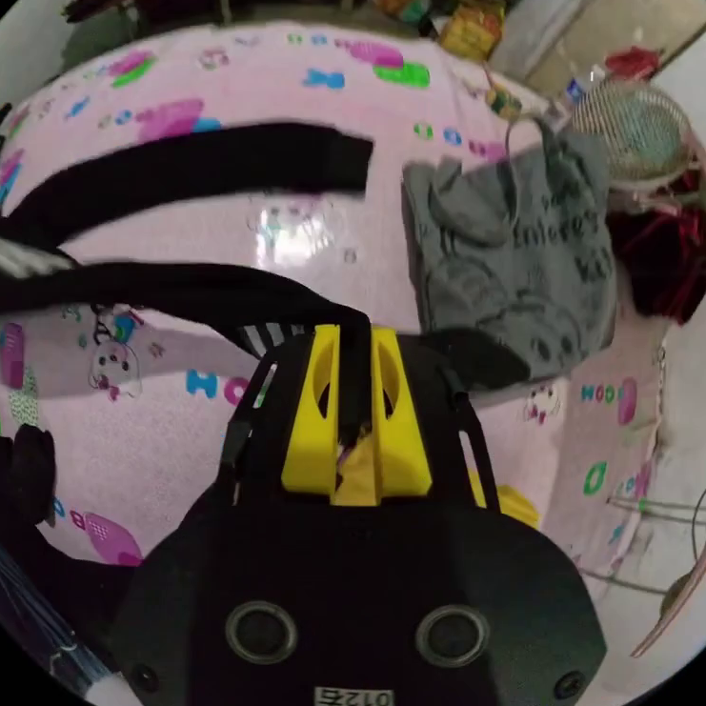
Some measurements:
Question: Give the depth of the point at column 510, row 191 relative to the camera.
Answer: 30 centimetres

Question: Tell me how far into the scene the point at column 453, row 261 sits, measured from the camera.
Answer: 31 centimetres

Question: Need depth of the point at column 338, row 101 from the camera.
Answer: 34 centimetres

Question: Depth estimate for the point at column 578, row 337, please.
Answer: 28 centimetres

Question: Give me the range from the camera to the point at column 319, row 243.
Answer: 33 centimetres

